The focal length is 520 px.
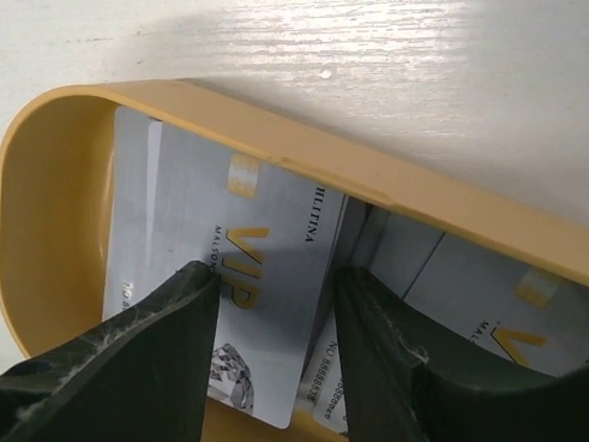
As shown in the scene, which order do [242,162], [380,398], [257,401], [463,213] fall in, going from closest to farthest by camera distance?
[380,398] → [463,213] → [242,162] → [257,401]

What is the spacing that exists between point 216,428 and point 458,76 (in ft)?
0.424

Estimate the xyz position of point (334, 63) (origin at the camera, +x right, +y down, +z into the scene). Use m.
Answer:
(0.011, -0.045, 0.146)

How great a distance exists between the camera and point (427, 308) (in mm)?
147

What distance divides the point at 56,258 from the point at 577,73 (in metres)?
0.163

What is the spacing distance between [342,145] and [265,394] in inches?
3.11

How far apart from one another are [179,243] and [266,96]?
5.1 centimetres

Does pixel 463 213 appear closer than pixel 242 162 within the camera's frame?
Yes

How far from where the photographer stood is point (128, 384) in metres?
0.067

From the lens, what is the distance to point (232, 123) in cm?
12.9

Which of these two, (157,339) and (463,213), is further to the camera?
(463,213)

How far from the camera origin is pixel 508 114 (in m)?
0.134

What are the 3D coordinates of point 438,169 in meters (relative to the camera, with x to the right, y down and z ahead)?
(0.040, -0.014, 0.144)

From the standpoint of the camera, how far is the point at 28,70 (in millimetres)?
184

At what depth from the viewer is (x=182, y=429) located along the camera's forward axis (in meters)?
0.097

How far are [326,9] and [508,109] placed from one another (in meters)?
0.056

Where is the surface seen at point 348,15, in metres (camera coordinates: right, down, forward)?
(0.015, -0.056, 0.141)

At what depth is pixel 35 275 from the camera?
0.166 metres

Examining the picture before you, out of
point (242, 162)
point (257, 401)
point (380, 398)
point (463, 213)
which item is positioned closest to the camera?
point (380, 398)

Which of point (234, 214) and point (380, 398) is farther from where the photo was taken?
point (234, 214)

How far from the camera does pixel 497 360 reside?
0.262 feet

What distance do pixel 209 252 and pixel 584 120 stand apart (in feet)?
0.344

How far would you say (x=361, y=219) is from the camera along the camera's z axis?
0.144 meters
